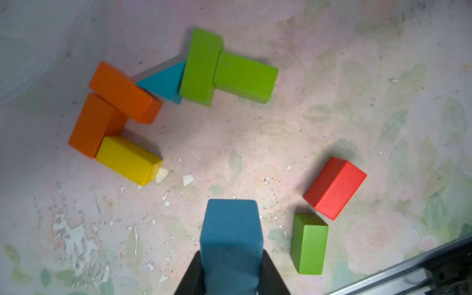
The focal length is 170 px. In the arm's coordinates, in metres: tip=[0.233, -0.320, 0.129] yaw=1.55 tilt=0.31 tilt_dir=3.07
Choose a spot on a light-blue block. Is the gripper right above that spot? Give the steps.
Light-blue block: pixel (231, 239)
Where the gripper would land: (232, 248)
Offset right in the picture ≈ 0.001 m
Offset up in the picture ≈ 0.020 m
Picture right, in the arm's axes = (cos(yaw), sin(yaw)) = (cos(1.55), sin(1.55)) = (0.021, 1.000)
Picture up, in the arm's axes = (-sin(yaw), cos(yaw)) = (-1.000, 0.021)
Move = offset right * picture right + offset up * picture up = 0.001 * (0.021, 1.000) + 0.020 * (-1.000, 0.021) = (-0.020, 0.001) m
Target = tip + move = (0.233, -0.320) + (-0.020, 0.001) = (0.213, -0.319) m
Distance to move = sqrt((-0.020)^2 + 0.001^2) = 0.02002 m
Lined up (within 0.02 m)? 0.02002 >= 0.02, so no
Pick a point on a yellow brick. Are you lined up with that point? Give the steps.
Yellow brick: pixel (120, 155)
Where the gripper would land: (232, 248)
Offset right in the picture ≈ -0.117 m
Offset up in the picture ≈ 0.039 m
Picture right, in the arm's axes = (cos(yaw), sin(yaw)) = (cos(1.55), sin(1.55)) = (0.021, 1.000)
Picture up, in the arm's axes = (-sin(yaw), cos(yaw)) = (-1.000, 0.021)
Move = offset right * picture right + offset up * picture up = -0.117 * (0.021, 1.000) + 0.039 * (-1.000, 0.021) = (-0.041, -0.116) m
Target = tip + move = (0.233, -0.320) + (-0.041, -0.116) = (0.192, -0.436) m
Distance to move = sqrt((-0.041)^2 + (-0.116)^2) = 0.123 m
Lined up (within 0.02 m)? 0.123 >= 0.02, so no
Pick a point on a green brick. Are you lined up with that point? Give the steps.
Green brick: pixel (246, 78)
Where the gripper would land: (232, 248)
Offset right in the picture ≈ 0.017 m
Offset up in the picture ≈ 0.109 m
Picture right, in the arm's axes = (cos(yaw), sin(yaw)) = (cos(1.55), sin(1.55)) = (0.021, 1.000)
Picture up, in the arm's axes = (-sin(yaw), cos(yaw)) = (-1.000, 0.021)
Move = offset right * picture right + offset up * picture up = 0.017 * (0.021, 1.000) + 0.109 * (-1.000, 0.021) = (-0.109, 0.019) m
Target = tip + move = (0.233, -0.320) + (-0.109, 0.019) = (0.124, -0.301) m
Distance to move = sqrt((-0.109)^2 + 0.019^2) = 0.111 m
Lined up (within 0.02 m)? 0.111 >= 0.02, so no
